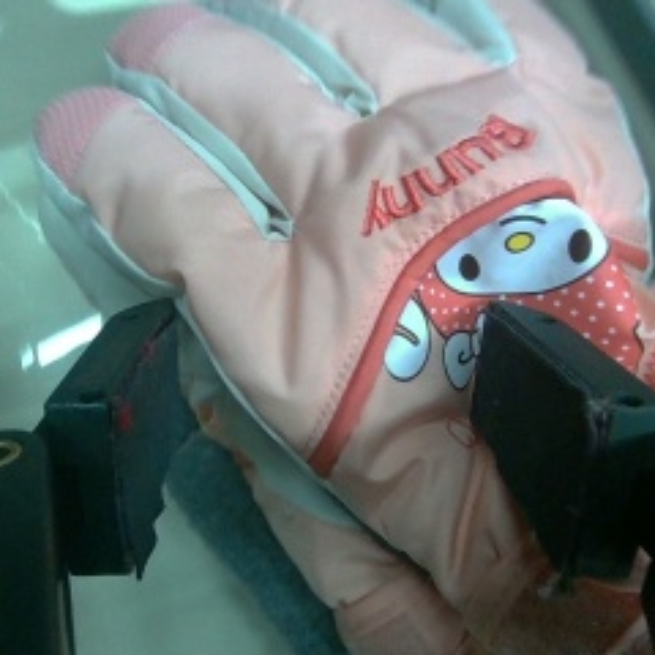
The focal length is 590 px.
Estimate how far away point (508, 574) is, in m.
0.084
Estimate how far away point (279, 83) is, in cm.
10.8
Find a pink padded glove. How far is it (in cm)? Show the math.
Location: (350, 170)
Edge pixels: (233, 443), (631, 146)
Apparent span = sqrt((631 - 233)**2 + (443 - 146)**2) = 497 px
True span ~ 8.5 cm
Distance from the camera = focal length * true span / apparent span = 590 * 8.5 / 497 = 10.1 cm
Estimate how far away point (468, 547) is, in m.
0.087
